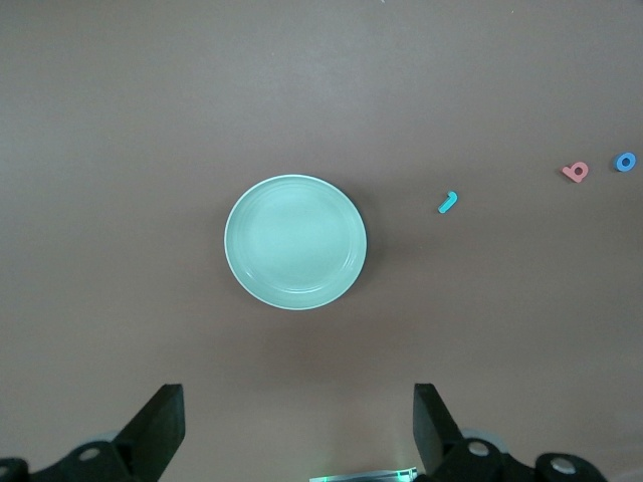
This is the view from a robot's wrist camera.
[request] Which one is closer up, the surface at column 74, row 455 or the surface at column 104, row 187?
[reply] The surface at column 74, row 455
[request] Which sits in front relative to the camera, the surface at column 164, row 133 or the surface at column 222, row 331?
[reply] The surface at column 164, row 133
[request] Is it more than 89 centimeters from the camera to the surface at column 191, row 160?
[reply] No
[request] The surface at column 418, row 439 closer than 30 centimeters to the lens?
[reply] Yes
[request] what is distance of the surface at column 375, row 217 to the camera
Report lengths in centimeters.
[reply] 55.5 centimeters
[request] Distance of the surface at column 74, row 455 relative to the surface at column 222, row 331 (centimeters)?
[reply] 52.3 centimeters
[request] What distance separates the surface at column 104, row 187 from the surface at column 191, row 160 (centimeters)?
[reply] 13.2 centimeters
